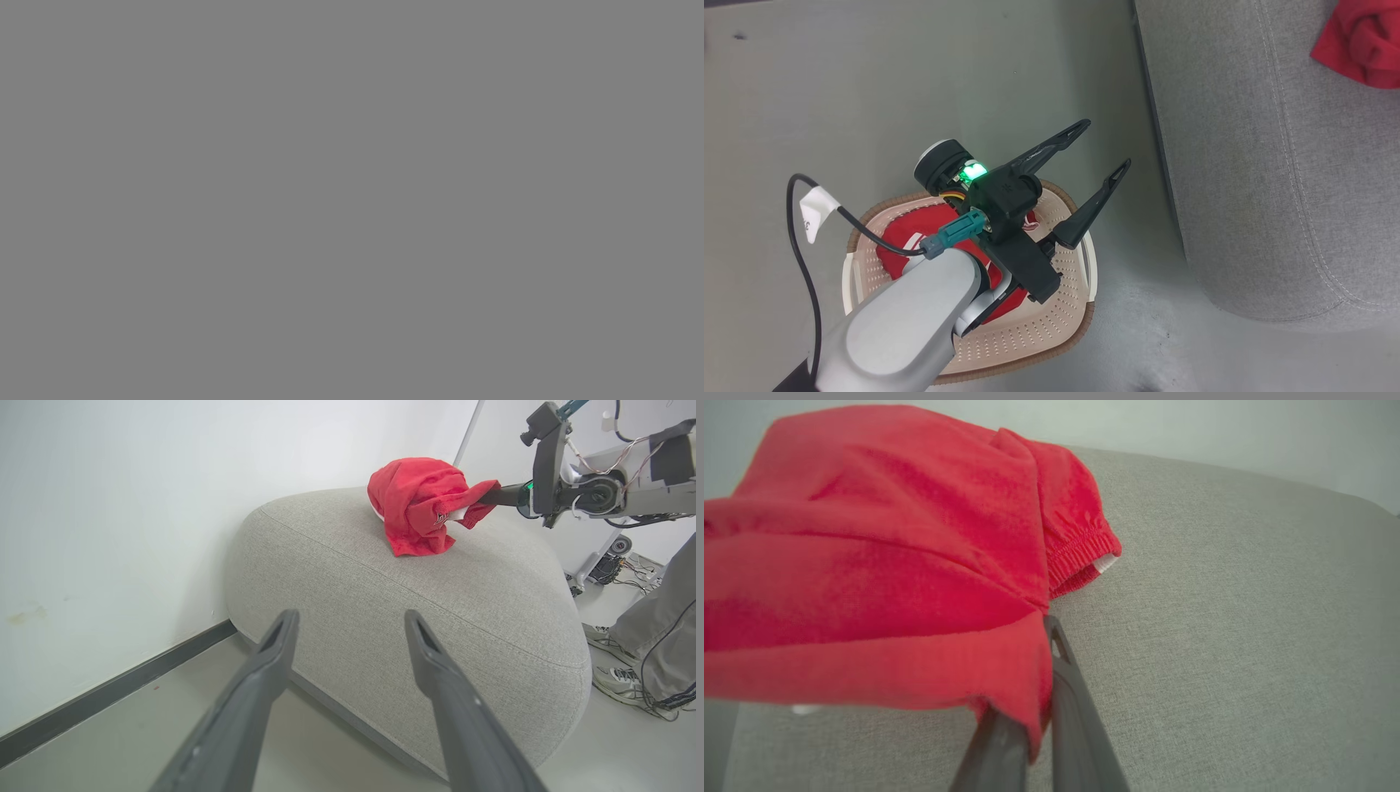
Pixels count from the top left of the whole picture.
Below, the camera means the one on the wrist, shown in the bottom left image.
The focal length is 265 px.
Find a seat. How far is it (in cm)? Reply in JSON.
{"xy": [489, 591], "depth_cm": 32.9}
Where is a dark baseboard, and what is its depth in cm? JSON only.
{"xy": [109, 694], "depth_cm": 40.1}
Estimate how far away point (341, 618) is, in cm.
35.0
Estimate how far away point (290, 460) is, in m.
0.482
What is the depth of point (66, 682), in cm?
34.2
